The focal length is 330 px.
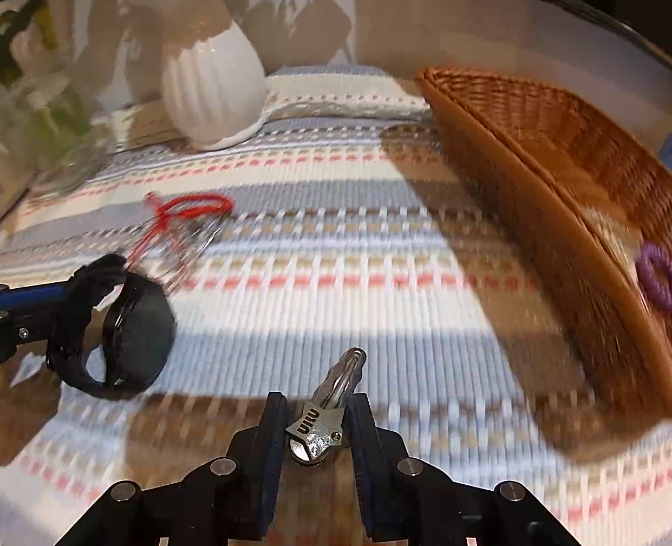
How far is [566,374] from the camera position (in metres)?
0.129

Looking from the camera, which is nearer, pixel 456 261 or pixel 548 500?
pixel 548 500

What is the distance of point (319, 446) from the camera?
4.20 inches

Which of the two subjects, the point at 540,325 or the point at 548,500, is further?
the point at 540,325

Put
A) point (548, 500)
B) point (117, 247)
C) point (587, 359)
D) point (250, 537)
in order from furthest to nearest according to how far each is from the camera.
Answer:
point (117, 247) → point (587, 359) → point (548, 500) → point (250, 537)

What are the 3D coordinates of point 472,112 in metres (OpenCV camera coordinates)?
(0.077, -0.093, 0.163)

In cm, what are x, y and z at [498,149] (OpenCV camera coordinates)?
(7.8, -6.2, 14.1)

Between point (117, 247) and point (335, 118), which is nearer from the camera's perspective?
point (117, 247)

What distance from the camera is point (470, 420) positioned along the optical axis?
4.75 inches

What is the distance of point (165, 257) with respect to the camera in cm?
19.3

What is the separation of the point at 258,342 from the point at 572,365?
0.514ft

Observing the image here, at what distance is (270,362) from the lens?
0.143 metres

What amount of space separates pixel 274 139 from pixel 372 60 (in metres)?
0.160

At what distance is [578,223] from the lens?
103mm

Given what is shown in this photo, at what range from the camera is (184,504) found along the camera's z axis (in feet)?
0.174

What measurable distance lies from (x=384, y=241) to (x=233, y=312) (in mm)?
91

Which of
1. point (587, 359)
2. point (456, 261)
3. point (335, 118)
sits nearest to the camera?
point (587, 359)

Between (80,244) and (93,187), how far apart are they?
0.098 metres

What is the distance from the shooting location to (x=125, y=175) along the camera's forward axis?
27.6cm

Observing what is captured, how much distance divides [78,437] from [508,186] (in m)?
0.257

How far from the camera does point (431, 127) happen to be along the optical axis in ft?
0.944

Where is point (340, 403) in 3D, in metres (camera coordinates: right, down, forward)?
(0.002, 0.048, 0.118)

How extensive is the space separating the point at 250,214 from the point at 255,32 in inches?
9.88
